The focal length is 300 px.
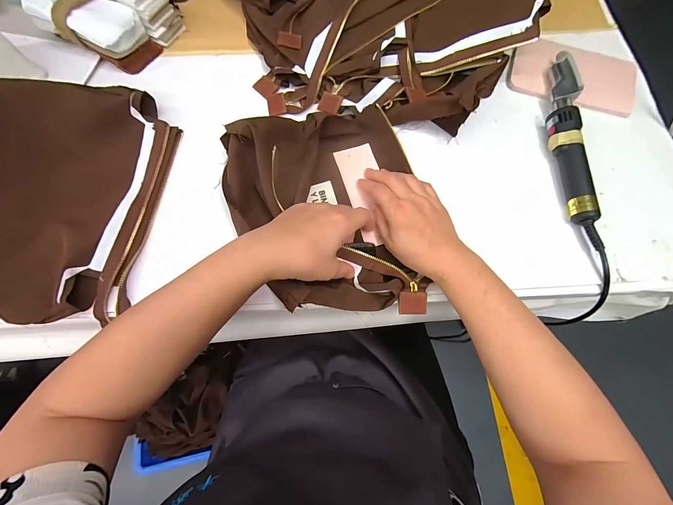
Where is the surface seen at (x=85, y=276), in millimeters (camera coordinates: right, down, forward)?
(-288, 28, 341)

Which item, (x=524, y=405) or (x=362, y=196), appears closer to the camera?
(x=524, y=405)

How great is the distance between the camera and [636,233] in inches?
14.86

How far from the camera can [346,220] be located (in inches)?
11.92

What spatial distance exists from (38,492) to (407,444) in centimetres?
28.2

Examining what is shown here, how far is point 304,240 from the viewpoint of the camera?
10.73 inches

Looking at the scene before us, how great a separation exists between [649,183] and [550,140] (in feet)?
0.453

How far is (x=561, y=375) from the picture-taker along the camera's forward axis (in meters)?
0.262

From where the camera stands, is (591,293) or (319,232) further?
(591,293)

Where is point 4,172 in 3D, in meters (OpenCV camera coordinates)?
(-0.393, -0.094, 0.352)

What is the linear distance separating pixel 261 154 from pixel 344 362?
35.2 cm

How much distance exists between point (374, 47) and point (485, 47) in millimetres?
155

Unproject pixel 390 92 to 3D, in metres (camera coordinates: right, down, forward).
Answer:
(0.076, -0.223, 0.415)

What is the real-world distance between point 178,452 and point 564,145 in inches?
41.38

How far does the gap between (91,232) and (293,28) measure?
1.346ft

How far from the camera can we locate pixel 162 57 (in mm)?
480

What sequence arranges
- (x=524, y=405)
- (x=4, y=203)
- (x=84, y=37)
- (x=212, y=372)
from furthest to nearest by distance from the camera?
(x=212, y=372) → (x=84, y=37) → (x=4, y=203) → (x=524, y=405)

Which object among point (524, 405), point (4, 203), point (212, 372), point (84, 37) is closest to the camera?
point (524, 405)

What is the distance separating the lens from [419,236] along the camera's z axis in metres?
0.330

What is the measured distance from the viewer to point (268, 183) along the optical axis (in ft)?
1.195

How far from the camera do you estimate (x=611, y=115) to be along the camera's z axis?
1.433 feet

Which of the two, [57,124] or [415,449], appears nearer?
[415,449]

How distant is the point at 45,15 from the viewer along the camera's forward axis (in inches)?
16.93
